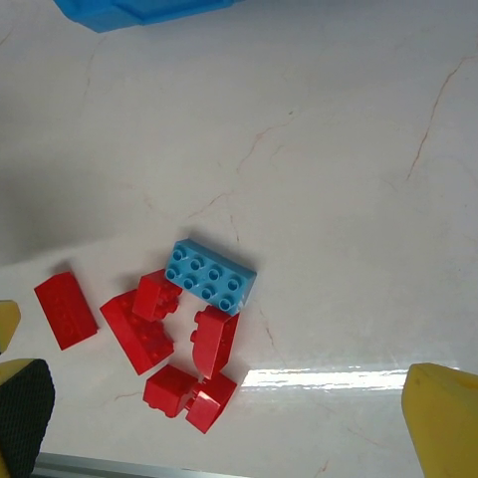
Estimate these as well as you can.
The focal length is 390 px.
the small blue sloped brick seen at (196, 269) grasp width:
3.4 centimeters
